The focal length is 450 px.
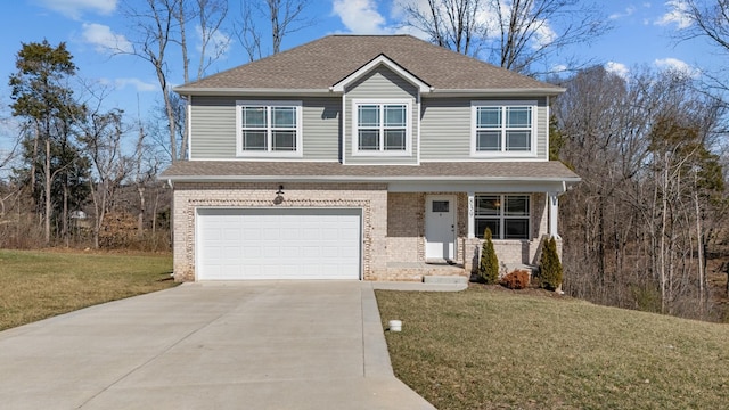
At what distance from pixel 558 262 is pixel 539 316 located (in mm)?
4602

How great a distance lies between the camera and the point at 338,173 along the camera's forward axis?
43.3 feet

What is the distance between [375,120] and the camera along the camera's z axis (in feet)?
45.2

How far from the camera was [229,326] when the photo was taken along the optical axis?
7719mm

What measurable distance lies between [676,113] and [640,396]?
22.4m

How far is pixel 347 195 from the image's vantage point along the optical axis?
521 inches

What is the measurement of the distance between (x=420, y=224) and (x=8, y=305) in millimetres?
10788

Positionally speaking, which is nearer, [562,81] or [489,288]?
[489,288]

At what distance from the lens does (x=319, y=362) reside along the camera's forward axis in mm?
5664

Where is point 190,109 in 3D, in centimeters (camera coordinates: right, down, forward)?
(-541, -296, 1400)

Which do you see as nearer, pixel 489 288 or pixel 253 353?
pixel 253 353

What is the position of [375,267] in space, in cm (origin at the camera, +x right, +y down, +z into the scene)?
(32, 182, 1317)

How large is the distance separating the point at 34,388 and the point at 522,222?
42.7 feet

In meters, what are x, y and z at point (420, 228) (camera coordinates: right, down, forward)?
(1.83, 0.76, 14.55)

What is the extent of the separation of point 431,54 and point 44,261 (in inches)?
708

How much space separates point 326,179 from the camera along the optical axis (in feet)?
42.5

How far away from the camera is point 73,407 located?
171 inches

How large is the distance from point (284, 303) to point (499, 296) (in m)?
5.36

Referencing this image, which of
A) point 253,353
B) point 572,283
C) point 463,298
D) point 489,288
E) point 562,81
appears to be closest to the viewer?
point 253,353

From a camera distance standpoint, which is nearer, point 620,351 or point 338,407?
point 338,407

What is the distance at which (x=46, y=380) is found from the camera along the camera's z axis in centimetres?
504

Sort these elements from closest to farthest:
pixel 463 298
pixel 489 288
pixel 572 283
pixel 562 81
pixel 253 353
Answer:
pixel 253 353 < pixel 463 298 < pixel 489 288 < pixel 572 283 < pixel 562 81

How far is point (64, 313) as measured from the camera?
888 cm
